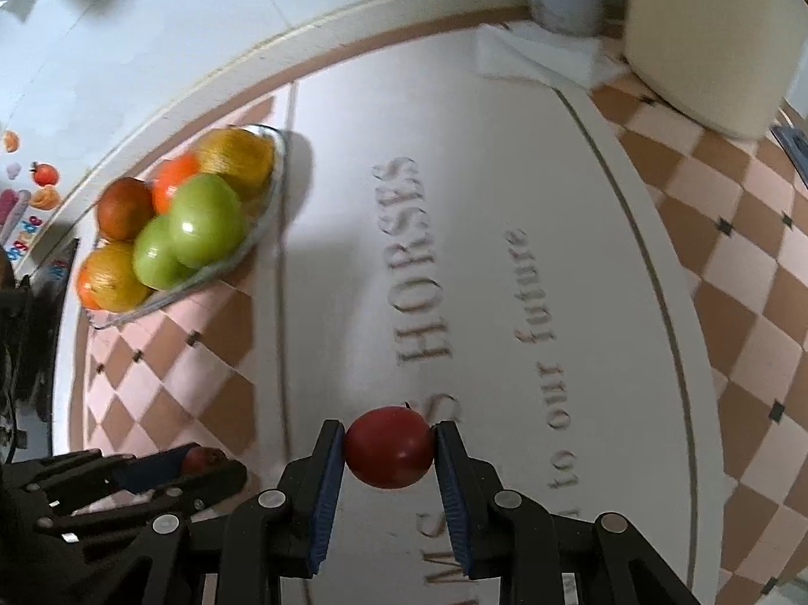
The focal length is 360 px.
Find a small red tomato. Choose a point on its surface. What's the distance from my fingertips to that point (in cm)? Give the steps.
Where the fingertips would meet: pixel (391, 438), depth ≈ 12.9 cm
Small red tomato: pixel (389, 446), depth ≈ 10.5 cm
Forward = object depth - fingertip depth = 10.5 - 12.9 = -2.4 cm
Right of the fingertips ≈ -0.1 cm
Down from the fingertips ≈ -0.4 cm
Distance = √(forward² + right² + down²) = √((-2.4)² + (-0.1)² + (-0.4)²) = 2.4 cm
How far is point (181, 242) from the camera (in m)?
0.189
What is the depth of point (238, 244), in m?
0.209
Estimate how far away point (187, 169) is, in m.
0.229
